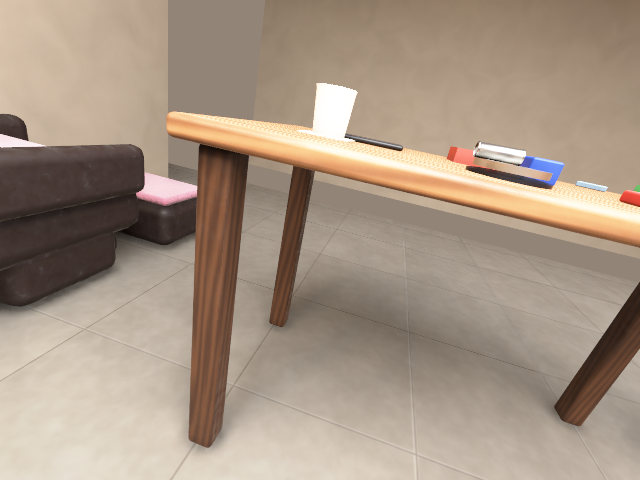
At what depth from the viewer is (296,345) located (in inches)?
47.08

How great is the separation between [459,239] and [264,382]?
2.683 meters

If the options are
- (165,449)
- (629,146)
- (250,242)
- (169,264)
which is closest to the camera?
(165,449)

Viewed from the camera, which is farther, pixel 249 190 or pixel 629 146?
pixel 629 146

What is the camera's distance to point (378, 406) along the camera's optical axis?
100.3cm

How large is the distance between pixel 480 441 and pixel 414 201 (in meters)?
3.674

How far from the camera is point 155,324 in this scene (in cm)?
115.4

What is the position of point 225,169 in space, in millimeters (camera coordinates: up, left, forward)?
(121, 162, 504)

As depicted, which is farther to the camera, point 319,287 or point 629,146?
point 629,146

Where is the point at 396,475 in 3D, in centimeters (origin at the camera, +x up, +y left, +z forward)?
(-65.0, -21.1, 81.0)

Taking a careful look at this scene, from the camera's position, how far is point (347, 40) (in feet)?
12.673

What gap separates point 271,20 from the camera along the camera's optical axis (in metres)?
4.005

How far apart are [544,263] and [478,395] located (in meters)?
2.367

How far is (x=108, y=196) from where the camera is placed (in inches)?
47.56

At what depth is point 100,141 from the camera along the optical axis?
218.9 cm

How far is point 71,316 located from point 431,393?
1387 mm

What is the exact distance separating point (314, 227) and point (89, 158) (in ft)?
5.515

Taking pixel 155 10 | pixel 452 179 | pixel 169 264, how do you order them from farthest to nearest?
pixel 155 10 → pixel 169 264 → pixel 452 179

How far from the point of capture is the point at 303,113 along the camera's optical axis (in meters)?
4.294

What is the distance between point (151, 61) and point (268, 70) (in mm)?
2139

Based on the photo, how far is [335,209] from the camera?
3.217 meters

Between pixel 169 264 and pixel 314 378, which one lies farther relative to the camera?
pixel 169 264

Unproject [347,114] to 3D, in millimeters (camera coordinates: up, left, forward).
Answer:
(266, -58, 622)
